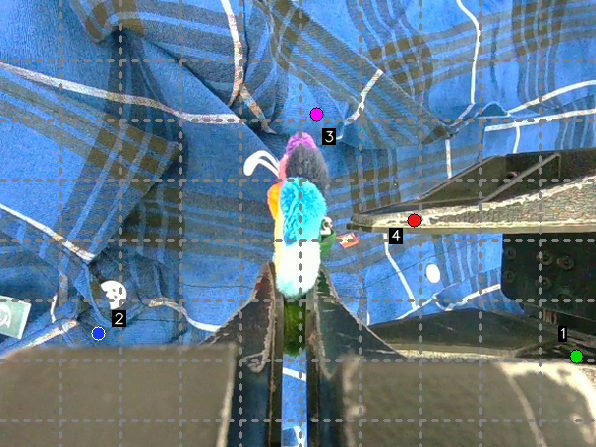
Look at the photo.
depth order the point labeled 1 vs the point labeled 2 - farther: The point labeled 2.
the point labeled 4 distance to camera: 12.0 centimetres.
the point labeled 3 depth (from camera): 20.3 centimetres.
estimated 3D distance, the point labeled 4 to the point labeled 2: 15.3 centimetres.
